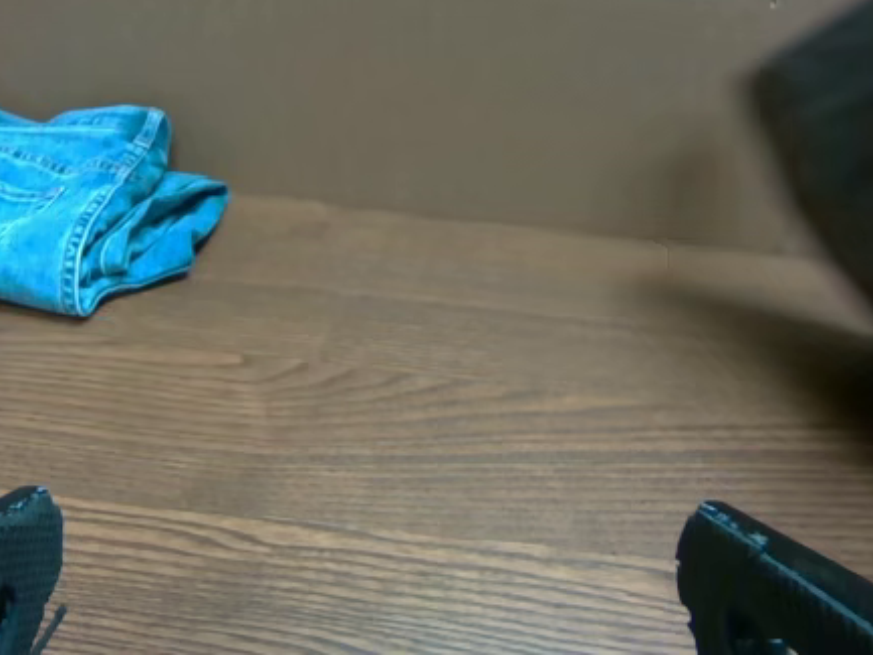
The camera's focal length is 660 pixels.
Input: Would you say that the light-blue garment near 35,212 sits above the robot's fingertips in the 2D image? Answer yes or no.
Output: yes
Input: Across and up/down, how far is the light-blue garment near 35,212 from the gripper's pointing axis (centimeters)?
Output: 23.1cm to the left, 7.3cm down
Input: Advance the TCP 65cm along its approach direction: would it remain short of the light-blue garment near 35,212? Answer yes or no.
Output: no
